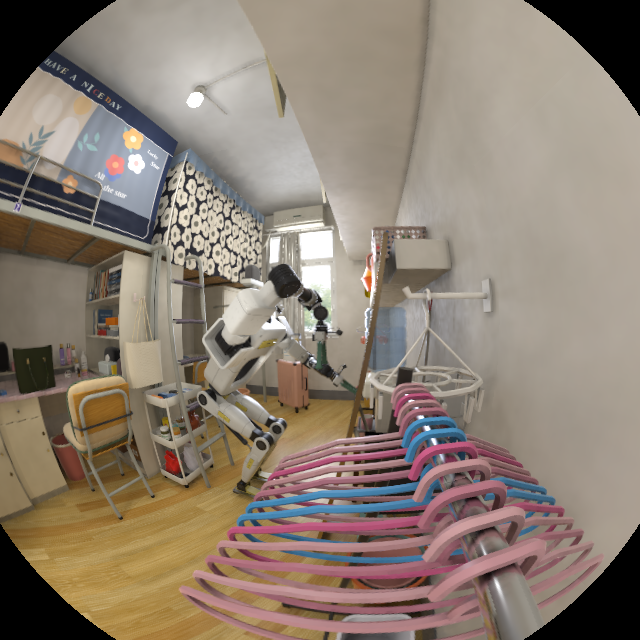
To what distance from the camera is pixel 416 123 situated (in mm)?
711

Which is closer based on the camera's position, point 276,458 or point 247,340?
point 247,340

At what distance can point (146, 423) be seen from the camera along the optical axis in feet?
3.90

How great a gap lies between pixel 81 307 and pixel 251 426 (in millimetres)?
1853

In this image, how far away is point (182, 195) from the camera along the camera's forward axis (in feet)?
4.89

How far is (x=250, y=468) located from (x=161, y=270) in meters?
1.53

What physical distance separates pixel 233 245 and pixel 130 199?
4.514 feet

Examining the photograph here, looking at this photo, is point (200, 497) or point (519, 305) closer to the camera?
point (519, 305)

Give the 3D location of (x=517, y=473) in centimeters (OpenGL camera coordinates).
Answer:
(24.7, -19.2, -16.2)

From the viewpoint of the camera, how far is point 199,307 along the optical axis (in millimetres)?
2797

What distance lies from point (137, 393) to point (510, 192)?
6.552 feet

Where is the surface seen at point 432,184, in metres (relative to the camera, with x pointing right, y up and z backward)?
(0.461, 0.555, -0.744)

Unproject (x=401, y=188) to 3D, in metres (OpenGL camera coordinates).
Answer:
(0.556, 0.898, -1.314)

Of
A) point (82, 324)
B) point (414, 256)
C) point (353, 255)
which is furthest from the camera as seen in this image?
point (353, 255)

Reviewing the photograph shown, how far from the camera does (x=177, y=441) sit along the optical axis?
1.12 m

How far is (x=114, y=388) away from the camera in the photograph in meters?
0.82

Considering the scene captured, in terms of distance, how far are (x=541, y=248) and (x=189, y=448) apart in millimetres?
1989

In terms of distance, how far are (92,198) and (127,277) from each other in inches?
23.56

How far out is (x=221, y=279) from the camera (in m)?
2.59

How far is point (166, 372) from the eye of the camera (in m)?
1.47

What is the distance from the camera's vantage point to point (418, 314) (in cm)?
127.1

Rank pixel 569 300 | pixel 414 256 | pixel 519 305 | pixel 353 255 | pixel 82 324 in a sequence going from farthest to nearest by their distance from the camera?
1. pixel 353 255
2. pixel 82 324
3. pixel 414 256
4. pixel 519 305
5. pixel 569 300
